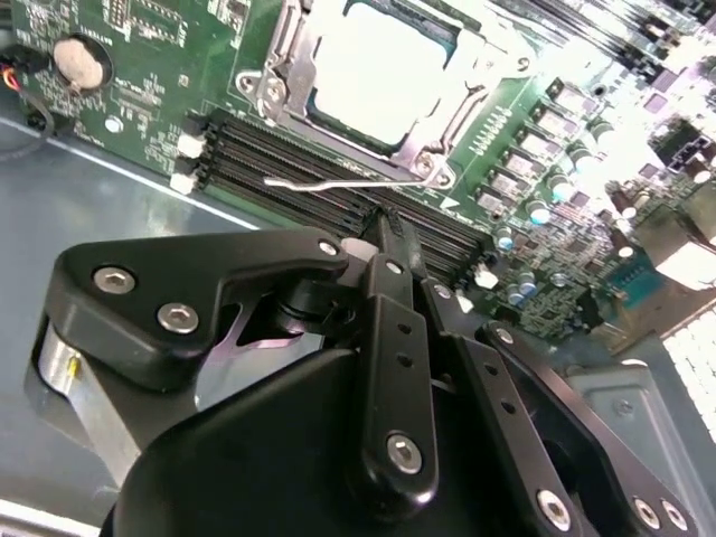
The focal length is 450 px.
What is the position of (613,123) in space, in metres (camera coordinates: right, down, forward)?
(0.104, -0.057, 0.177)

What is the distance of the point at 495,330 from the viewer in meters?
0.124

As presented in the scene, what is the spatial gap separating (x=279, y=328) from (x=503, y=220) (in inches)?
5.52

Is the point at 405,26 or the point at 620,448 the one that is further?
the point at 405,26

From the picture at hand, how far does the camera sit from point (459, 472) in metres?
0.075

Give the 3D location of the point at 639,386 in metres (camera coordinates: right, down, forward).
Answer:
(0.123, 0.053, 0.191)

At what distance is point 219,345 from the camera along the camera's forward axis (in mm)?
96

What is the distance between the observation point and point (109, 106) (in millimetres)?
200

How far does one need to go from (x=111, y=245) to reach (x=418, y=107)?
132mm

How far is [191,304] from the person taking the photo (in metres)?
0.078

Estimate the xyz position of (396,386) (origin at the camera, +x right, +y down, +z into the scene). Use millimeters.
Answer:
(7, 21, 77)

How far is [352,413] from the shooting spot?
7.3cm

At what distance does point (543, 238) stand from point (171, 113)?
0.184 m

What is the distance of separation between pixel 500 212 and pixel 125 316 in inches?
7.00

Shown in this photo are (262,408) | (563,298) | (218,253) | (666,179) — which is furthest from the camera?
(563,298)

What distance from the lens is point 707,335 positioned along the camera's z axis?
0.182 m

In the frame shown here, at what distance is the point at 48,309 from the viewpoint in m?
0.072

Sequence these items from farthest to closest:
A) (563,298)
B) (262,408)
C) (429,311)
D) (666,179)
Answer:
(563,298), (666,179), (429,311), (262,408)

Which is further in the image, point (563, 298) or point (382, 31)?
point (563, 298)

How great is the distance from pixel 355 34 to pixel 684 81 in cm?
12.4

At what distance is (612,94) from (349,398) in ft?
0.536

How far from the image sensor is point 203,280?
0.276ft

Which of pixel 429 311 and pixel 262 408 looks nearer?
pixel 262 408
